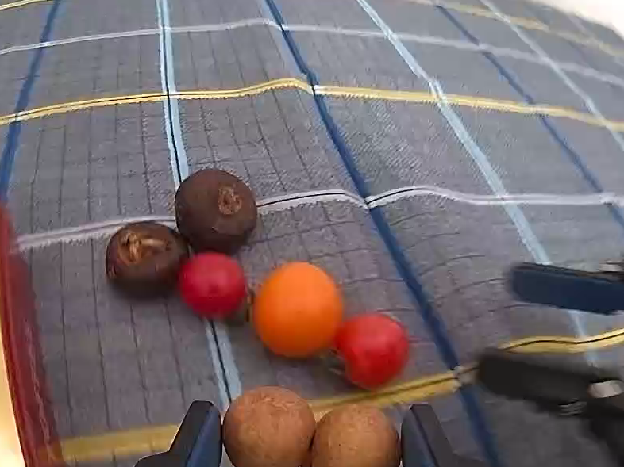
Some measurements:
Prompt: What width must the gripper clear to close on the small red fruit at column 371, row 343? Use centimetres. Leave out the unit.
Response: 2.8

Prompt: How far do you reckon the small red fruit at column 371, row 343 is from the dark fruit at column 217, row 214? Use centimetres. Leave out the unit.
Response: 8.9

